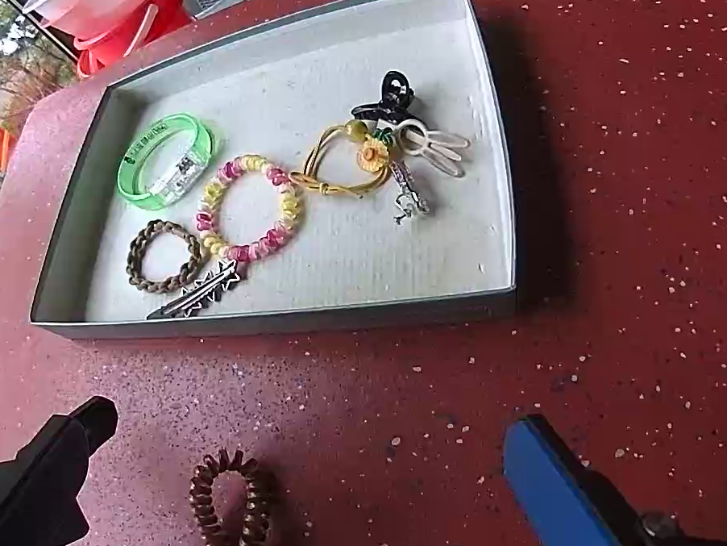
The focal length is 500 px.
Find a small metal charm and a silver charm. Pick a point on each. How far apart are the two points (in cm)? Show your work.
Small metal charm: pixel (409, 203), depth ≈ 24.1 cm
Silver charm: pixel (225, 276), depth ≈ 27.2 cm
Difference across the image ≈ 10.2 cm
Depth difference = 27.2 - 24.1 = 3.1 cm
Distance = √(difference across the image² + depth difference²) = √(10.2² + 3.1²) = 10.7 cm
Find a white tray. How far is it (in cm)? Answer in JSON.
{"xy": [283, 79], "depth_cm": 32.6}
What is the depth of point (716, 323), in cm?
15.8
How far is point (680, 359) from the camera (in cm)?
16.1
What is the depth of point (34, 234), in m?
0.402
